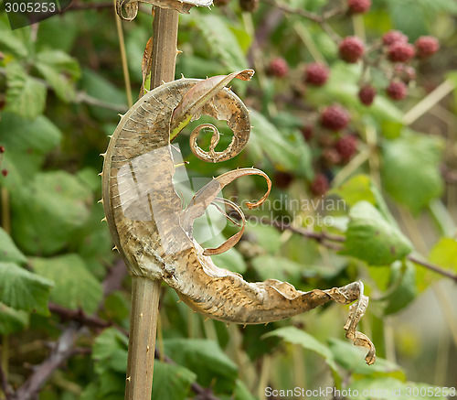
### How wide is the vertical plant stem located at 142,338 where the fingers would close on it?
11 mm.

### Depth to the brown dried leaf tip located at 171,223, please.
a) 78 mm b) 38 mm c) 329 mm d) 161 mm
c

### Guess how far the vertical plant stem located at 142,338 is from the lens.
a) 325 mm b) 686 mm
a

